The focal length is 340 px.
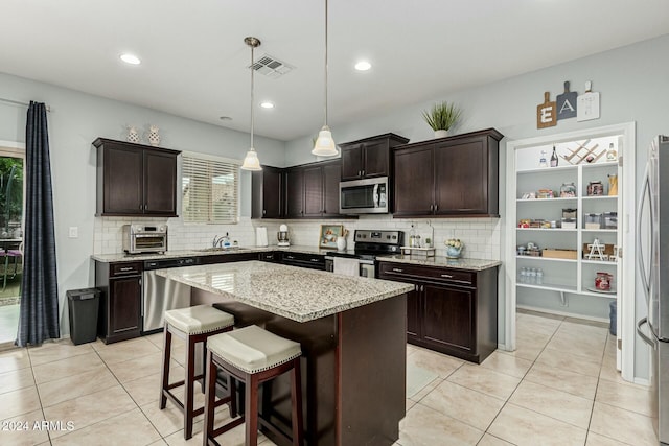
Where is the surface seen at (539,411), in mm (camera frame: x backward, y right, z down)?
(-2408, 1455, 1333)

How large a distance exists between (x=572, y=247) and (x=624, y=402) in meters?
2.75

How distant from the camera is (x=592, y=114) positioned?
3.06m

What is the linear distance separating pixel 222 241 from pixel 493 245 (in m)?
3.78

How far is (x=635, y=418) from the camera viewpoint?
2.30 m

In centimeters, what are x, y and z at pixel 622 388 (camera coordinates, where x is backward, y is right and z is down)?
(-274, 232, 133)

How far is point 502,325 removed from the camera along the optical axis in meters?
3.61

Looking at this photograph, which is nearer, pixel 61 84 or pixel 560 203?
pixel 61 84

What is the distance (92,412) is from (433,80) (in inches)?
164

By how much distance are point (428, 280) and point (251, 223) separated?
129 inches

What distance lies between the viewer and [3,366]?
3086mm

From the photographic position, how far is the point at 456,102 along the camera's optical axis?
156 inches

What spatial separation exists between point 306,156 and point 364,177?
5.83 feet

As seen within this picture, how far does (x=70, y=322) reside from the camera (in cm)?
373

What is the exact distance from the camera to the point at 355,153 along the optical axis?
4559mm

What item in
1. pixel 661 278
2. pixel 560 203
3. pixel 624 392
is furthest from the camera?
pixel 560 203

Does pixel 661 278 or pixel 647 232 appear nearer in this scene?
pixel 661 278

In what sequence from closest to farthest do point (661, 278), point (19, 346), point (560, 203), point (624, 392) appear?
1. point (661, 278)
2. point (624, 392)
3. point (19, 346)
4. point (560, 203)

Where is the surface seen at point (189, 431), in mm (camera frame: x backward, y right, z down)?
(-2082, -887, 1281)

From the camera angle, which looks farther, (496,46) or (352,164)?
(352,164)

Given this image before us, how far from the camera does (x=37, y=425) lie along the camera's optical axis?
222 centimetres

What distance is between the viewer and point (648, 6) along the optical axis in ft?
7.82

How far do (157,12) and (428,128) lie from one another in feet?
9.97
